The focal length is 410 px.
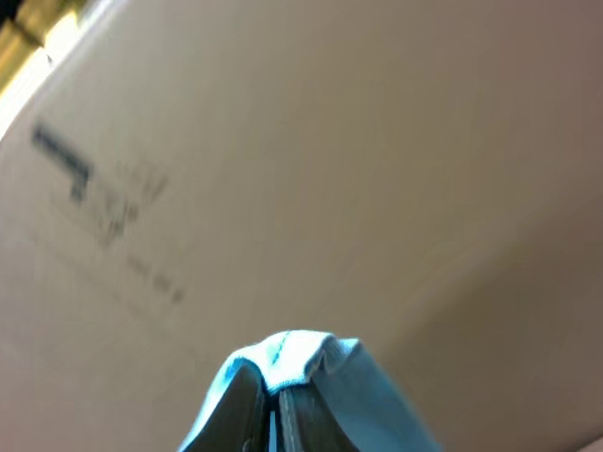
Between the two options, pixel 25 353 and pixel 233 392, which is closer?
pixel 233 392

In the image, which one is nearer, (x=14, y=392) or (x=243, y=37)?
(x=243, y=37)

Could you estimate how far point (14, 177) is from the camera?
390 mm

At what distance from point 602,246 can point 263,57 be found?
1.371 ft

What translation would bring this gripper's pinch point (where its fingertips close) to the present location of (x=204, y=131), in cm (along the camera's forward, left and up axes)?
(29.7, 8.8, 12.7)

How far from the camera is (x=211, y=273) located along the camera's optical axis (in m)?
0.448

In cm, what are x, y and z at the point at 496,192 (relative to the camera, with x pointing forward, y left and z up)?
(43.7, -20.2, 3.5)

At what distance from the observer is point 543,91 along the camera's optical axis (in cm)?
40.2

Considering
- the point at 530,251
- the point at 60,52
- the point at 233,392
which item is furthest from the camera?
the point at 530,251

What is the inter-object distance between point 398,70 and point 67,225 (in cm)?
36.9

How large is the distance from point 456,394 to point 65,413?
0.507 metres

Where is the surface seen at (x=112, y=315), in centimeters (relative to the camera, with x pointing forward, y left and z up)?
(45.8, 22.0, -10.4)

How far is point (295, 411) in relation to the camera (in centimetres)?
6.5

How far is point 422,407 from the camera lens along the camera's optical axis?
542mm

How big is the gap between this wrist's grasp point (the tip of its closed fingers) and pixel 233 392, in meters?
0.025

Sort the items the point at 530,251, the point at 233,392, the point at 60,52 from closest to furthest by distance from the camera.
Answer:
the point at 233,392, the point at 60,52, the point at 530,251

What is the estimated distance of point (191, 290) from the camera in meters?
0.455

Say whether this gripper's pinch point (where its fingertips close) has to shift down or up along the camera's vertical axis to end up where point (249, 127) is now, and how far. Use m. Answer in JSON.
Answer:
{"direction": "up", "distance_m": 0.131}

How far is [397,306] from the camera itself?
1.579 ft

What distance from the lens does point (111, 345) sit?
0.473 meters

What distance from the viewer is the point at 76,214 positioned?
410mm

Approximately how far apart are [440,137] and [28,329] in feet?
1.659

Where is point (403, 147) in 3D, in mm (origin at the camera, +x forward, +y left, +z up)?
(413, -101, 78)

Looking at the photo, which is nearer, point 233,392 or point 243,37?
point 233,392

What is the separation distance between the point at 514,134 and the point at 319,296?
0.855ft

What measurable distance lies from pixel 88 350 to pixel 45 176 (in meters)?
0.217

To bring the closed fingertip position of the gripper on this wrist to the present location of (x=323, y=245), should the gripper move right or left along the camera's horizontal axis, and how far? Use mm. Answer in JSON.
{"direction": "right", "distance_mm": 30}
